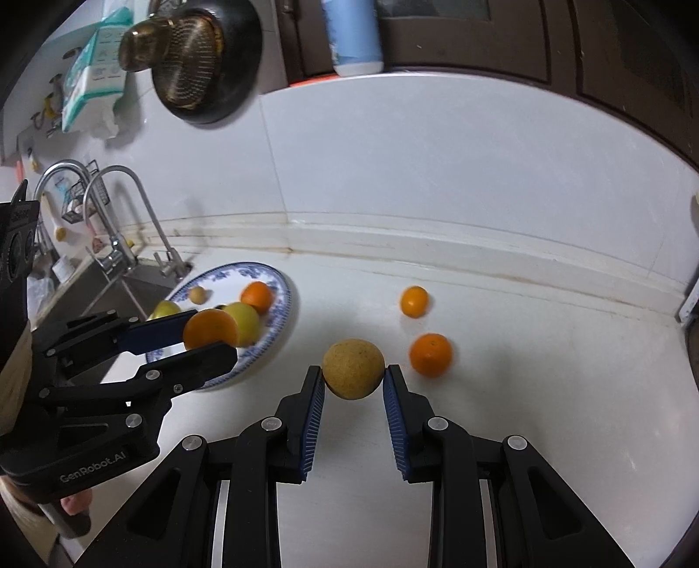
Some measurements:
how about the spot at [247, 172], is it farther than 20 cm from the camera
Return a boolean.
true

